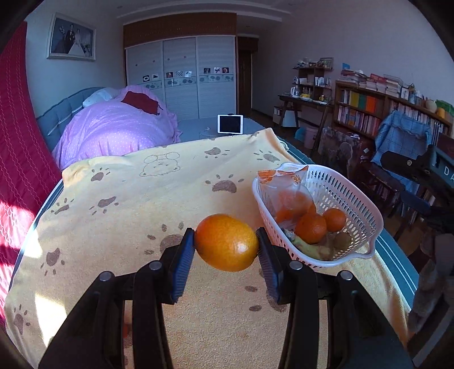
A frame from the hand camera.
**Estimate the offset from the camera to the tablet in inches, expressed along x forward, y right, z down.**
(57.4, 1.9, -21.4)

